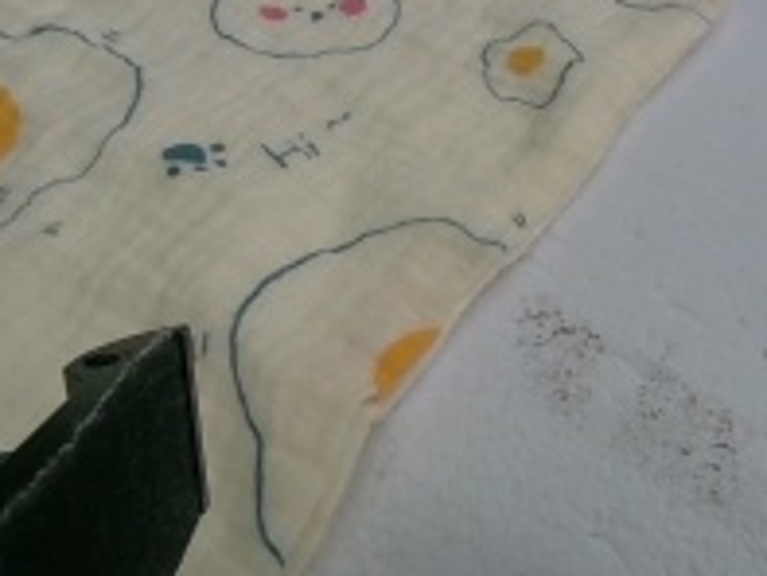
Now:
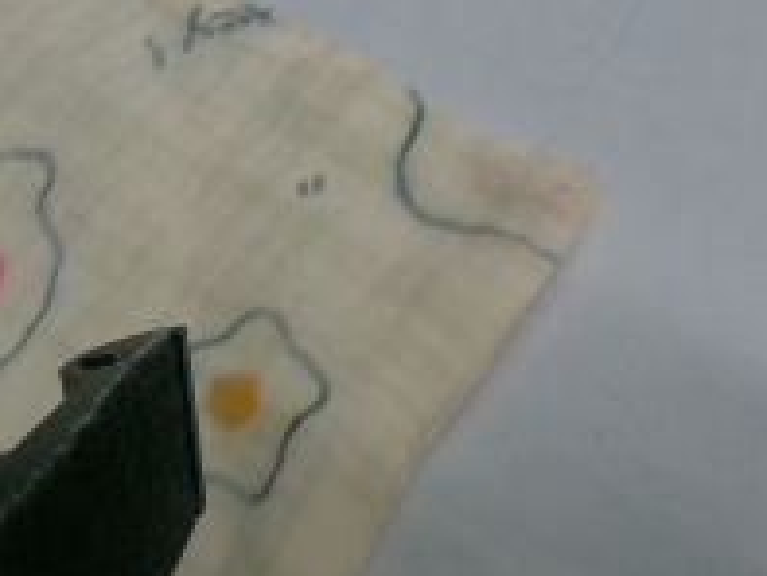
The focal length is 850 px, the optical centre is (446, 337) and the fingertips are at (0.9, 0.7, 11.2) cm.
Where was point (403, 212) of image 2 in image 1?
[608, 0]
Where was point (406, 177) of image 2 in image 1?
out of view
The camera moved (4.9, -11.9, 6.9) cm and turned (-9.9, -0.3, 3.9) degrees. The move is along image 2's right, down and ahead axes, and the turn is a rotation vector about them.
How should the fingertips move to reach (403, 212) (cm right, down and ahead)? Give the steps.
In image 1: (608, 0)
Lens distortion: small
Without the rotation = (608, 0) rotated by (9.9, 0.3, -3.9) degrees = (597, -197)
Parallax in y = -197 - 212 = -409 px
Pixels from centre = -197 - 337 = -534 px
Depth = (focal length × move down - pixels from centre × move ahead) / parallax = (850 × (-11.9) - (-534) × 6.9) / (-409) = (-10115 - (-3684.6)) / (-409) = -6430.4 / (-409) = 15.7 cm
Right of the camera = (x - centre x) × depth / focal length = (403 - 446) × 15.7 / 850 = -0.8 cm
Down from the camera = (y - centre y) × depth / focal length = (212 - 337) × 15.7 / 850 = -2.3 cm
From the fingertips = (right, down, depth) - fingertips = (-0.8, -2.3, 15.7) - (0.9, 0.7, 11.2) = (-1.7, -3.0, 4.5) cm
Would the fingertips close on that exact spot? no
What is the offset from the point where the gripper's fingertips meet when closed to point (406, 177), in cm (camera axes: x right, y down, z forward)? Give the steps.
In image 1: out of view, so can't triangulate
Estimated depth ≈ 15.8 cm
Right of the camera = (x - centre x) × depth / focal length = (406 - 446) × 15.8 / 850 = -0.7 cm
Down from the camera = (y - centre y) × depth / focal length = (177 - 337) × 15.8 / 850 = -3.0 cm
From the fingertips = (right, down, depth) - fingertips = (-0.7, -3.0, 15.8) - (0.9, 0.7, 11.2) = (-1.6, -3.7, 4.6) cm
Would the fingertips close on that exact spot? no
